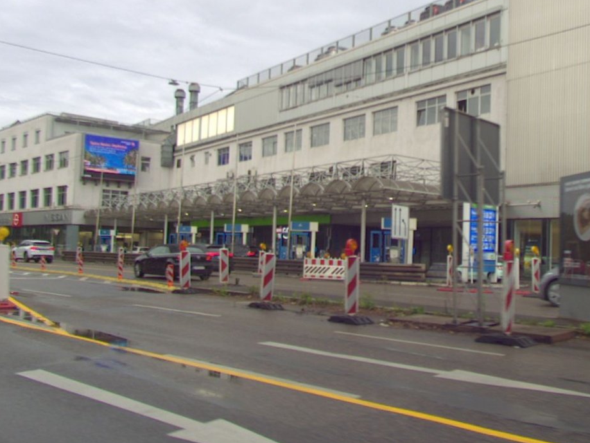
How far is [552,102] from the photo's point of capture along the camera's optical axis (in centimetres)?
3303

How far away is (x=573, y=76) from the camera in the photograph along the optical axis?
32.0m

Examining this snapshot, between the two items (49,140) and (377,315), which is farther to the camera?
(49,140)

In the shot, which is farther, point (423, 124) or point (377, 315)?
point (423, 124)

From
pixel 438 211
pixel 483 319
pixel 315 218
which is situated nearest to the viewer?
pixel 483 319

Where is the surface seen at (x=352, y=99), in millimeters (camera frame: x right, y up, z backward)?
(4473, 9017, -48676)

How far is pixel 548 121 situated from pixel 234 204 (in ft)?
70.8

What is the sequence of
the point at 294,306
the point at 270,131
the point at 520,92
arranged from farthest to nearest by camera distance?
the point at 270,131 → the point at 520,92 → the point at 294,306

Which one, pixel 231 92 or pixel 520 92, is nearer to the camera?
pixel 520 92

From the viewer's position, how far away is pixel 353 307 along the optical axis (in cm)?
1348

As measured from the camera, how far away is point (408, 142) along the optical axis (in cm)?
4306

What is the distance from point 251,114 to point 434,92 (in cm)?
2488

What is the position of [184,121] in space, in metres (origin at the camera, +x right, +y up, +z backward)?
(-12.63, 11.29, -76.01)

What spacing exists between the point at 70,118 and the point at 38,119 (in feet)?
12.2

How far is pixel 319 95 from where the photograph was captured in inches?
2153

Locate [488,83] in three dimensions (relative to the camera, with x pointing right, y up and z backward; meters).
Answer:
(11.63, 8.01, -37.38)

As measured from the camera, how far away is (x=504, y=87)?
3612 cm

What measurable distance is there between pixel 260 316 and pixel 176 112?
6932cm

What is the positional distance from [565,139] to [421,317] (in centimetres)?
2521

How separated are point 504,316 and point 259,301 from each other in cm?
631

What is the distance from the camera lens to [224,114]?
67.5 metres

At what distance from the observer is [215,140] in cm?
6782

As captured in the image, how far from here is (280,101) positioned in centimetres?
5823
